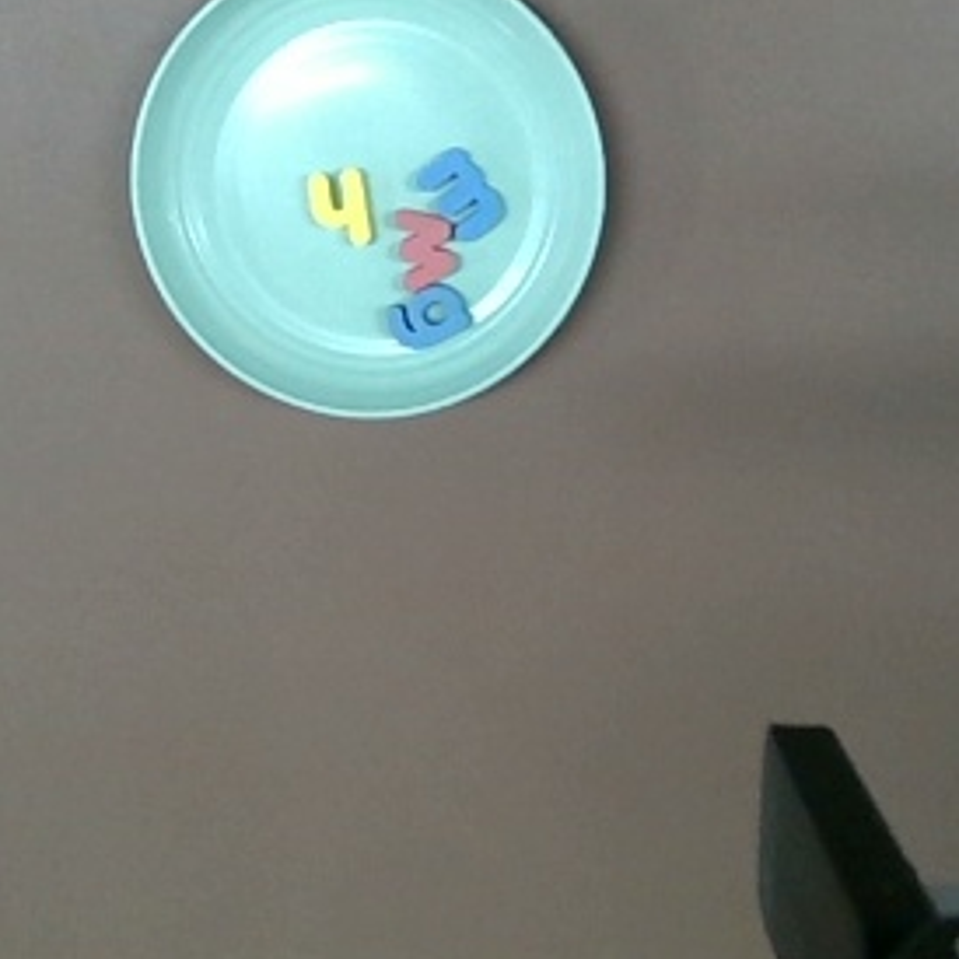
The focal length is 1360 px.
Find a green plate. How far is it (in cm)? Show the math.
Pixel: (267, 131)
Opposite edges: (131, 182), (607, 182)
Size in pixels = 607 - 131 = 476 px
True size ≈ 20.1 cm
Depth = focal length · true size / size in pixels = 1360 · 20.1 / 476 = 57.4 cm
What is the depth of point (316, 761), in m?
0.641
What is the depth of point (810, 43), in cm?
57.2
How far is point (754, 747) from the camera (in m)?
0.627
